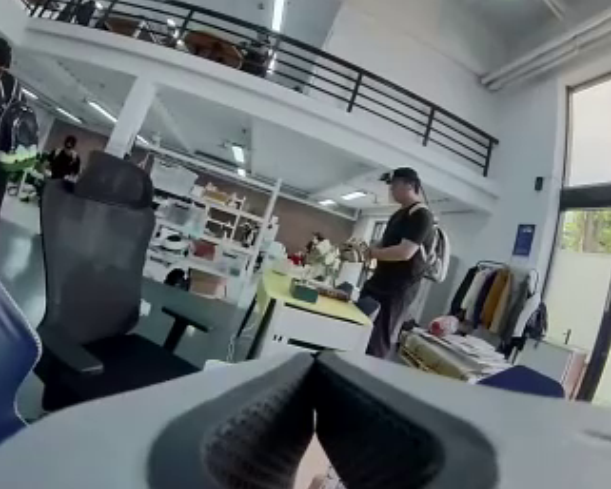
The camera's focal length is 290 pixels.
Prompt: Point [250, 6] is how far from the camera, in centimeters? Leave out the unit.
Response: 485.9

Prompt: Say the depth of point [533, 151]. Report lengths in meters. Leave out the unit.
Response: 3.388

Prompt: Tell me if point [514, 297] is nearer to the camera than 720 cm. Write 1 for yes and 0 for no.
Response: 1

